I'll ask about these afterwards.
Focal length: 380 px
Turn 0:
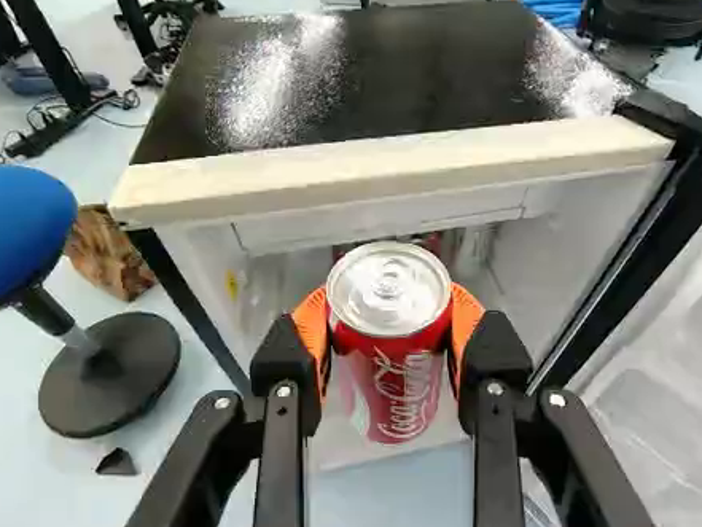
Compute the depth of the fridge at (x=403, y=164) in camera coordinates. 10.9 inches
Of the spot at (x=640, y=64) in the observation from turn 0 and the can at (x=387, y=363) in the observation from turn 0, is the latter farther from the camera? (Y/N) N
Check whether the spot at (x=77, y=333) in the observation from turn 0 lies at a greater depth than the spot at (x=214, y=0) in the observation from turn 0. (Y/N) N
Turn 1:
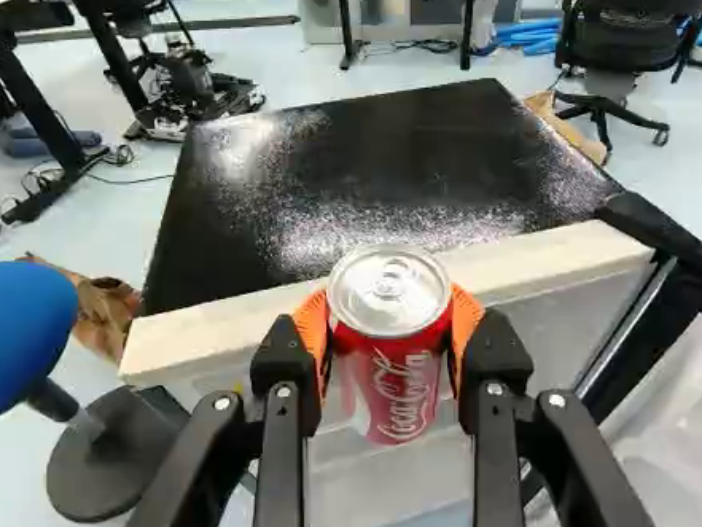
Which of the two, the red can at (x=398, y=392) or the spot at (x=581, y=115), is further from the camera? The spot at (x=581, y=115)
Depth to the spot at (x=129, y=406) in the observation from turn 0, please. 36.0 inches
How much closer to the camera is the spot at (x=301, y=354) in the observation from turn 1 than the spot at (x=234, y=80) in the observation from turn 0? 9.5 inches
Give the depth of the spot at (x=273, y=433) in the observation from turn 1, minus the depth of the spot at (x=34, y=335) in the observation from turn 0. -41.4 inches
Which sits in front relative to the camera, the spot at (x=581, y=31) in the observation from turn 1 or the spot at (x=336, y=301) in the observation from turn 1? The spot at (x=336, y=301) in the observation from turn 1
